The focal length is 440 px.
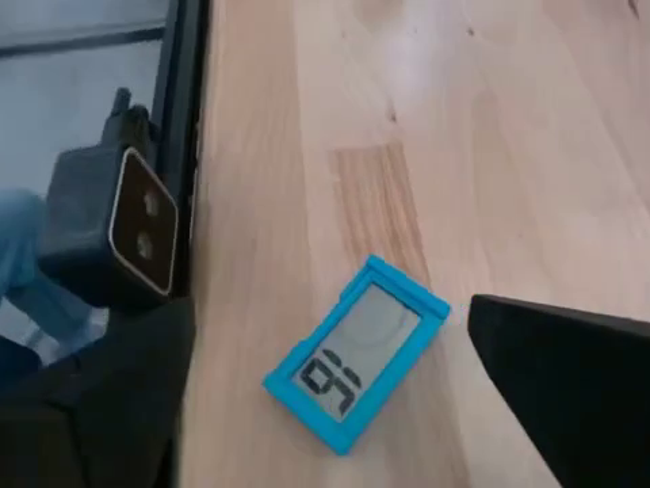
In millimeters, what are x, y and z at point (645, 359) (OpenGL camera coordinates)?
(46, -17, -67)

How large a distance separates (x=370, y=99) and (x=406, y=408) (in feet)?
0.487

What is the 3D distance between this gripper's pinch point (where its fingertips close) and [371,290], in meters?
0.056

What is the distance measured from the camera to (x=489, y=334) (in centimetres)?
10.1

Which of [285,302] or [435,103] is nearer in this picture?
[285,302]

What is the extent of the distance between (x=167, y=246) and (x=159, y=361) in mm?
91

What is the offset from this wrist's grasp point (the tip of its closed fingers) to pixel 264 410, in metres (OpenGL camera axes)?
(-0.025, -0.042, -0.048)

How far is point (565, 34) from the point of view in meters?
0.241

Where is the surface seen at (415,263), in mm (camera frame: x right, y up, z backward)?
(36, -8, -183)

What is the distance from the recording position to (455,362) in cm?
16.3

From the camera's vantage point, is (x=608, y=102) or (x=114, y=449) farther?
(x=608, y=102)

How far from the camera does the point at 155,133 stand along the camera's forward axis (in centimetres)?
21.8

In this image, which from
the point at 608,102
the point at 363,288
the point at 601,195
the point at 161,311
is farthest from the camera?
the point at 608,102

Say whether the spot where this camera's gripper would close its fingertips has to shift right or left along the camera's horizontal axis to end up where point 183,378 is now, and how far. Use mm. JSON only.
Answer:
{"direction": "left", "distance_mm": 35}

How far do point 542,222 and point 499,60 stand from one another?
0.098m

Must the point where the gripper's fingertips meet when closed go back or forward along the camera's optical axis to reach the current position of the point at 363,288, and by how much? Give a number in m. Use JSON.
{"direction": "forward", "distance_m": 0.053}

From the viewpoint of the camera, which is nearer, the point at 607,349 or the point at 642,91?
the point at 607,349

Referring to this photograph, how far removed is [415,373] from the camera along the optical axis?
0.162 metres

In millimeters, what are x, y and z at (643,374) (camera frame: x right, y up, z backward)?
(45, -18, -65)

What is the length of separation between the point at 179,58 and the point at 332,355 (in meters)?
0.188

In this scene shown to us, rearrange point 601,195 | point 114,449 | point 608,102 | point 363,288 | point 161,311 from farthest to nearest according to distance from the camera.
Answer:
point 608,102 > point 601,195 > point 363,288 > point 161,311 > point 114,449

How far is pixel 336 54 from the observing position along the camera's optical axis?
0.243m

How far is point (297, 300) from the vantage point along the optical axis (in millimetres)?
177

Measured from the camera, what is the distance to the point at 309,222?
194mm

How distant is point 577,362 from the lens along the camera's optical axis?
0.075 meters

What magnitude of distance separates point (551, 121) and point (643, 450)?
0.184m

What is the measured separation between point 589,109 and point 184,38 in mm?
217
